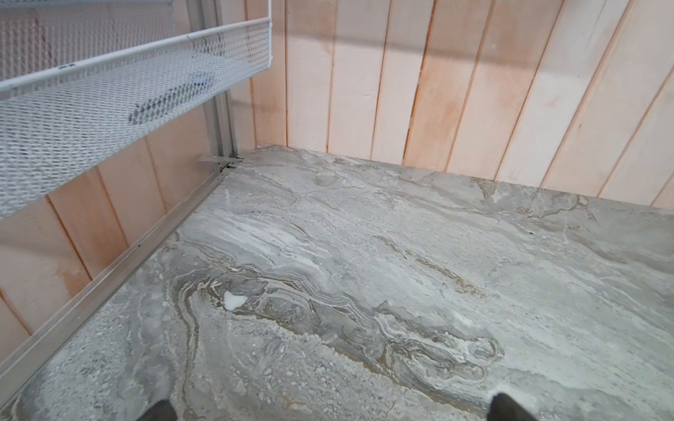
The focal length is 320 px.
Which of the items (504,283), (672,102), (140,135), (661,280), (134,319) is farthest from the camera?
(672,102)

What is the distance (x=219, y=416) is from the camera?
0.649 feet

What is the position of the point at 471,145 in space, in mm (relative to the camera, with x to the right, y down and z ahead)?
(195, -87, 471)

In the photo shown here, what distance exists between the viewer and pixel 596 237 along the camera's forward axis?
0.385 meters

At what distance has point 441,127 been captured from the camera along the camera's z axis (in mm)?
468

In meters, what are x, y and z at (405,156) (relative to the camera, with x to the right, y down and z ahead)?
(0.105, -0.076, 0.499)

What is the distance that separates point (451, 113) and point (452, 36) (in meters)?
0.089

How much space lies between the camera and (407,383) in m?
0.225

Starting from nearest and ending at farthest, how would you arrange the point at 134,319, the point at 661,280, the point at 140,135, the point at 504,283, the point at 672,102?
the point at 140,135, the point at 134,319, the point at 504,283, the point at 661,280, the point at 672,102

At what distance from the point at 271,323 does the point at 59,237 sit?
22.4 cm

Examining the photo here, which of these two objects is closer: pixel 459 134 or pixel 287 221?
pixel 287 221

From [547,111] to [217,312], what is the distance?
0.462 m

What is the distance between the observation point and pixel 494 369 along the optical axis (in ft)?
0.783

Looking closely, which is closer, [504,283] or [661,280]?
[504,283]

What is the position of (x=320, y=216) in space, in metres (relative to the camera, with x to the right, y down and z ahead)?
(-0.021, 0.008, 0.381)

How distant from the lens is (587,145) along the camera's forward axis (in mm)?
440

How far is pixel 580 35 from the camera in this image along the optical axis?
1.278 ft

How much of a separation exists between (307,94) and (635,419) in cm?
47.6

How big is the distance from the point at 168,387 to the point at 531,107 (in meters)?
0.498

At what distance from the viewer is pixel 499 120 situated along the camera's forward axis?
17.64 inches

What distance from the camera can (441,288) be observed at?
302mm

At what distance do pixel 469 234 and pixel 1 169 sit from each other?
384 mm

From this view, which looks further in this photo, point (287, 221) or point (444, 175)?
point (444, 175)
